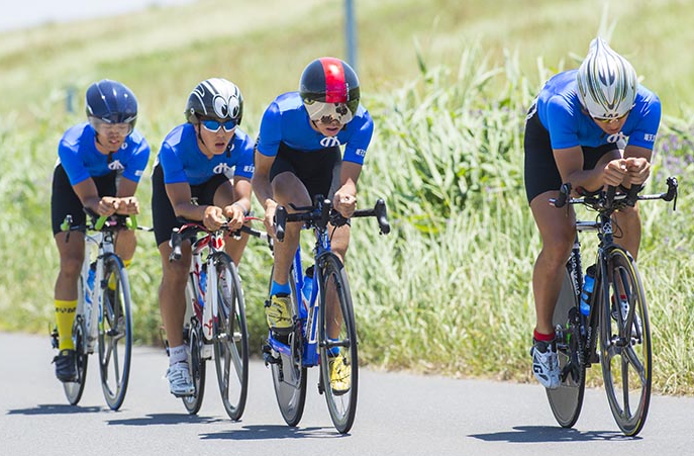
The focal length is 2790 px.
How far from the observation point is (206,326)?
1701 centimetres

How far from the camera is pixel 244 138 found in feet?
57.6

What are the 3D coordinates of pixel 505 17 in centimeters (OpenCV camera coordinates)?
(417, -552, 7325)

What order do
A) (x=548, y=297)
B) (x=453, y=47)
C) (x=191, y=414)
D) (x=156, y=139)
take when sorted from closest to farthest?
(x=548, y=297)
(x=191, y=414)
(x=156, y=139)
(x=453, y=47)

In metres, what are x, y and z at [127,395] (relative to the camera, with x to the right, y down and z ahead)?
(-1.56, 1.19, 19.86)

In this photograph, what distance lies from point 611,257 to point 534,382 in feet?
16.5

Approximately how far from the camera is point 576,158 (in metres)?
14.3

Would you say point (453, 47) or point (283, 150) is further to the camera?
point (453, 47)

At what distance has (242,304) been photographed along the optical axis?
16.3 m

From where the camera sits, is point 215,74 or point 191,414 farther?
point 215,74

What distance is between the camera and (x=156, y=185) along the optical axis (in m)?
17.7

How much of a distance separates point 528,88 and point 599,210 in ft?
35.2

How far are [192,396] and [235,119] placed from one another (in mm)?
1897

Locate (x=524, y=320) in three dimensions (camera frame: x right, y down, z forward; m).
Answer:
(1.26, 0.65, 19.75)

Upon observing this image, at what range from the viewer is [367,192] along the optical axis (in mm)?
24328

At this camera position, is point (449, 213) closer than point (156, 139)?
Yes

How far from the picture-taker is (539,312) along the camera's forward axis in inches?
597

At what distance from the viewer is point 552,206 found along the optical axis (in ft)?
48.8

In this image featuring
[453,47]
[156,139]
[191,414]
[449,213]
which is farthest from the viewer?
[453,47]

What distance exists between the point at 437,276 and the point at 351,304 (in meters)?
7.05

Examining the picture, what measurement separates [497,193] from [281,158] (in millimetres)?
7147

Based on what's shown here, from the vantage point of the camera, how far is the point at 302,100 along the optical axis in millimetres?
15538

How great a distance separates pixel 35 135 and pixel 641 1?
107ft
